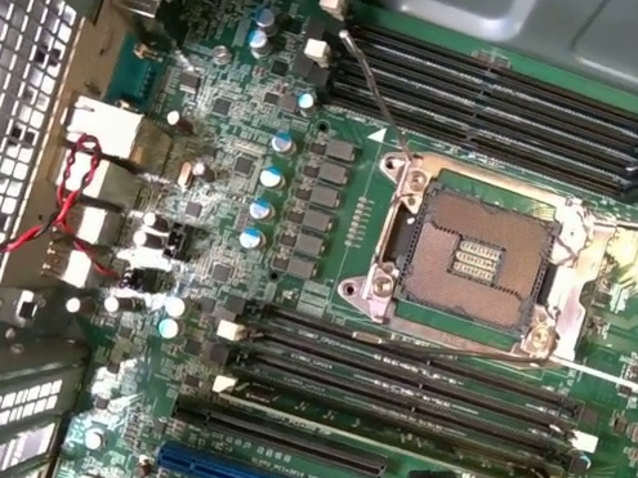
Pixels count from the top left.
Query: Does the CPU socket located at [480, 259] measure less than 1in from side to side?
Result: No
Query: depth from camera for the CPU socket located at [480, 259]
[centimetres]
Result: Approximately 21.8cm
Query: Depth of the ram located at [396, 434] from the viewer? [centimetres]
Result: Approximately 20.3cm
